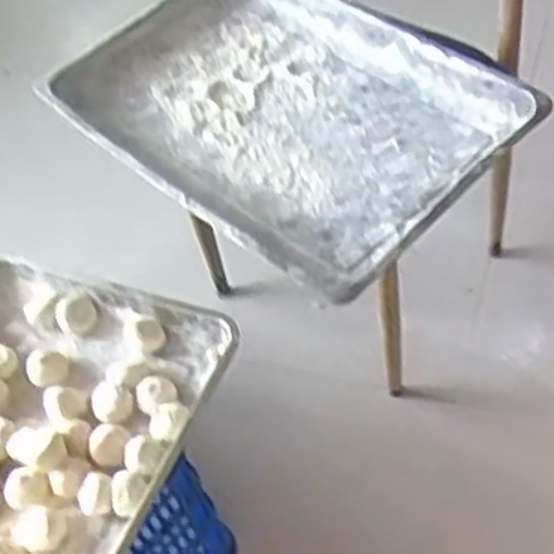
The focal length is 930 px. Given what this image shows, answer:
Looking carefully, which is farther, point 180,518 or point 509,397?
point 509,397

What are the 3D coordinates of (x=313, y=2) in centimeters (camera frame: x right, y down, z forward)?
(5.0, -37.4, 127.4)

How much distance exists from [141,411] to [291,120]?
1.368 feet

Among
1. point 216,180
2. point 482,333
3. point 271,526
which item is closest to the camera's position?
point 216,180

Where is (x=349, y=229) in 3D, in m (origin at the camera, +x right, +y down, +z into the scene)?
(0.085, -0.055, 1.086)

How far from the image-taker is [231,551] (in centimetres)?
128.2

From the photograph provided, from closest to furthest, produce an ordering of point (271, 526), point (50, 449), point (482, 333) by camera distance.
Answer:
point (50, 449)
point (271, 526)
point (482, 333)

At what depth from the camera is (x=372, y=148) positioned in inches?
45.37

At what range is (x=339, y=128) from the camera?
117.9cm

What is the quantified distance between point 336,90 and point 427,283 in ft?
1.235

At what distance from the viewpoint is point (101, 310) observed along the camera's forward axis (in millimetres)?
1182

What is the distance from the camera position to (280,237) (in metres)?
1.092

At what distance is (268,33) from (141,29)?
172 mm

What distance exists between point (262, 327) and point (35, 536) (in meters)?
0.684

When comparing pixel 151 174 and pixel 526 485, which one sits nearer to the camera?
pixel 151 174

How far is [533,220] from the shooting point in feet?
5.212

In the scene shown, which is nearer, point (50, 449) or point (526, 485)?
point (50, 449)

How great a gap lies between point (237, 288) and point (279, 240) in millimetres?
510

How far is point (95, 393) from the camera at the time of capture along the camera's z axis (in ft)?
3.603

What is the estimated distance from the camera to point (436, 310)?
1.463 m

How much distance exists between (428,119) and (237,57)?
0.972 feet

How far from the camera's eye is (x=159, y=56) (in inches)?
51.28

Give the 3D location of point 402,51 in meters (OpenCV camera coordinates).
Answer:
(0.159, -0.285, 1.179)
